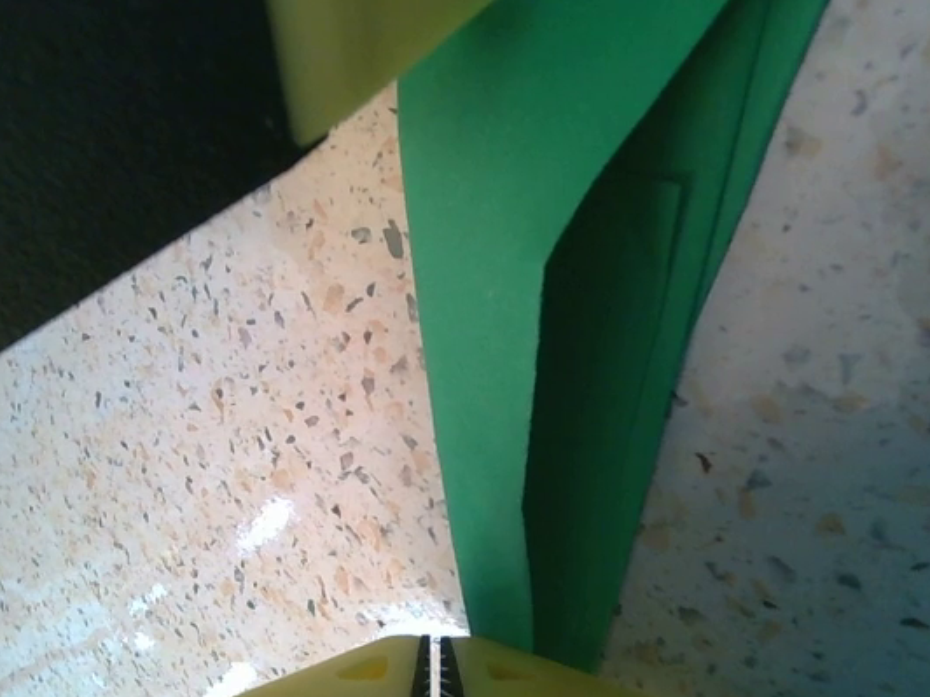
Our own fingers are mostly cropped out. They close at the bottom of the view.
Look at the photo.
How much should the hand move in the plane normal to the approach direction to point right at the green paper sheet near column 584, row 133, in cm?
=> Right by 1.5 centimetres, up by 6.7 centimetres
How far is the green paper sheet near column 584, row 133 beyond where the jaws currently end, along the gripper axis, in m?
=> 0.007 metres
